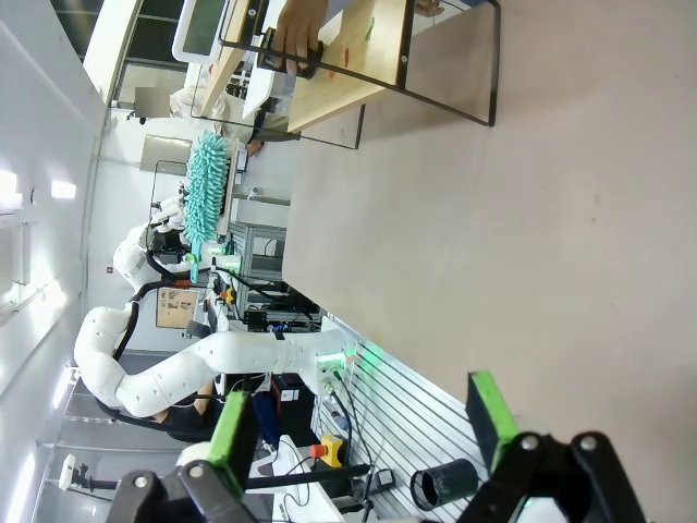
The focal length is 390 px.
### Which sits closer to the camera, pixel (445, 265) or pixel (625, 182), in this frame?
Pixel (625, 182) is nearer the lens.

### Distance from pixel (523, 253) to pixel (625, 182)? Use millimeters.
Straight line: 154 mm.

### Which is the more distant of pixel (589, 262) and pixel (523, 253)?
It would be pixel (523, 253).

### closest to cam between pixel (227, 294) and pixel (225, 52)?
Pretty sure it's pixel (225, 52).

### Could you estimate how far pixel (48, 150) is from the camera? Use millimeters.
That's 2913 mm.

